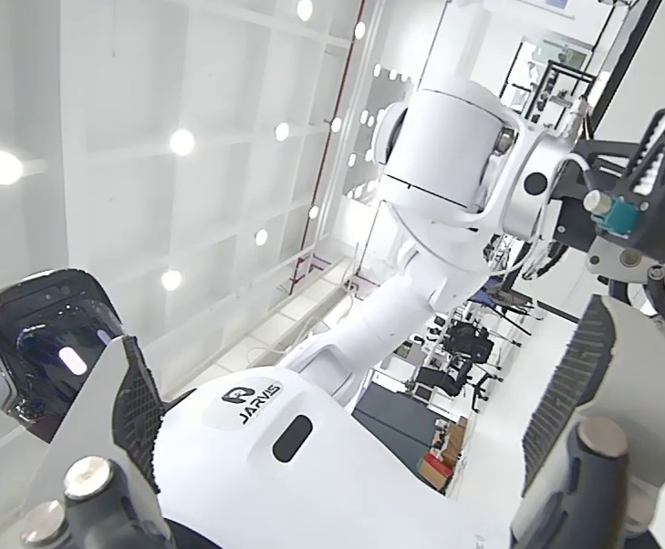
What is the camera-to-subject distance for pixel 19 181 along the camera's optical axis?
407.9 cm

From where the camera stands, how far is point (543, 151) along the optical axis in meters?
0.285

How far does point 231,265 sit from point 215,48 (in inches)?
109.71

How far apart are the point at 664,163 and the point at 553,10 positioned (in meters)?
6.891

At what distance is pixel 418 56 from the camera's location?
21.892 ft

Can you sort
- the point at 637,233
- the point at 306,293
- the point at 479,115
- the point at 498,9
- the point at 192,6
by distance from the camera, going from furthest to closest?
the point at 306,293 → the point at 498,9 → the point at 192,6 → the point at 479,115 → the point at 637,233

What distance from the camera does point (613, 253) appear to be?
0.894 ft

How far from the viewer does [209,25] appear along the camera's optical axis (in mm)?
4761

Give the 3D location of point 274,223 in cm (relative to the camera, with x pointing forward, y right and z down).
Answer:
(695.3, -96.4, -74.8)

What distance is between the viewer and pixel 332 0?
608.6cm

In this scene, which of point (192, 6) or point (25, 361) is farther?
point (192, 6)

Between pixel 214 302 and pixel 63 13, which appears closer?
pixel 63 13

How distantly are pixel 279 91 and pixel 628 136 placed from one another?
18.558ft

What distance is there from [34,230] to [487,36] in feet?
19.663

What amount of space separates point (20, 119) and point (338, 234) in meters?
4.508

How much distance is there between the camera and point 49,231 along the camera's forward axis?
14.249 ft

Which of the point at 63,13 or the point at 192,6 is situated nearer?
the point at 63,13

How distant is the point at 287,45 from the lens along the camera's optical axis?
576.9 centimetres

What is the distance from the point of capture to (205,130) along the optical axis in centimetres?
527.3

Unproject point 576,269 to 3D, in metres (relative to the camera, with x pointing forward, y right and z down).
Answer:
(1.008, 0.573, -0.013)

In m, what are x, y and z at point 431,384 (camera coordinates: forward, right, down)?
(4.719, 1.027, 1.224)

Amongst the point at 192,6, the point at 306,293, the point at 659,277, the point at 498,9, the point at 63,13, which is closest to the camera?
the point at 659,277

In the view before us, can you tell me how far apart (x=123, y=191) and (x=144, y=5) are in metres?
1.714
